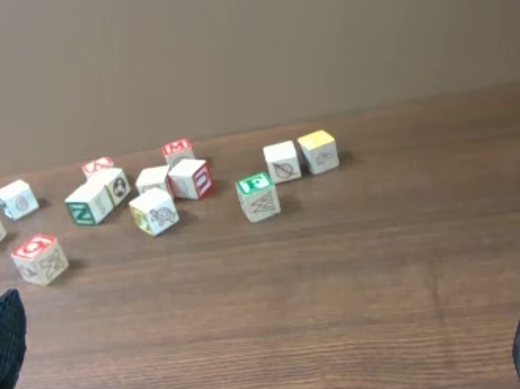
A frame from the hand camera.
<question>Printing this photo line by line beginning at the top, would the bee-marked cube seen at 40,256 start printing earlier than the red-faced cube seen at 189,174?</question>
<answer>No</answer>
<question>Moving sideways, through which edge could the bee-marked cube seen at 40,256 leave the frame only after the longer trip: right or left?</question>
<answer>Right</answer>
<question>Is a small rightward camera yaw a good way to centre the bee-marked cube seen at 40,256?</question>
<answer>No</answer>
